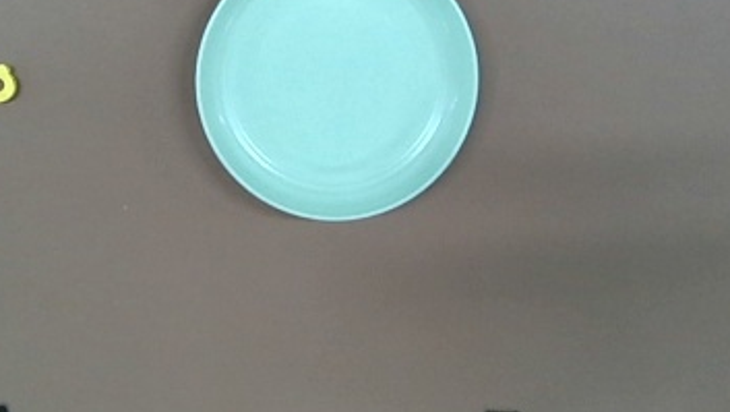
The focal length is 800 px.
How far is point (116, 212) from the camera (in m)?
0.595
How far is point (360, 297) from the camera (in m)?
0.618
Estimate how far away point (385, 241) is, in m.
0.610
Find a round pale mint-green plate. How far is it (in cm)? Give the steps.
Position in the image: (336, 63)
Edge pixels: (197, 79), (476, 79)
Span in pixels = 476 - 197 = 279 px
Real span ≈ 19.6 cm
Depth = focal length * real span / span in pixels = 800 * 19.6 / 279 = 56.2 cm
